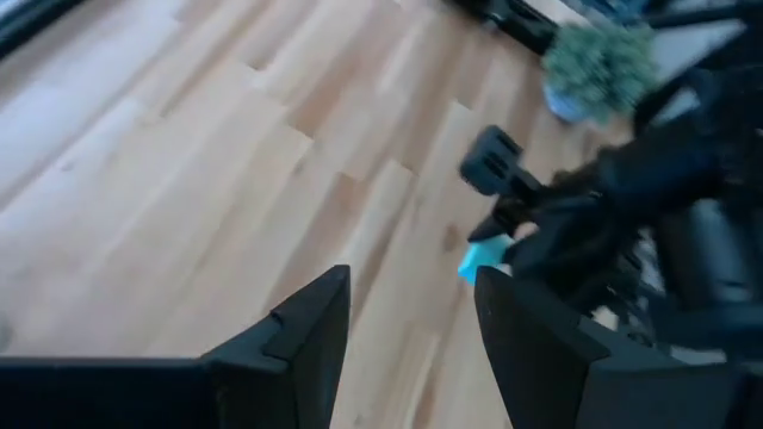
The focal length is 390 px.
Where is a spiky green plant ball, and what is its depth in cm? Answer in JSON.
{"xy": [600, 66], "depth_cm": 50.3}
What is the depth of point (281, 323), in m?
0.070
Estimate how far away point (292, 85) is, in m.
0.456
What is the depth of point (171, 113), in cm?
39.1
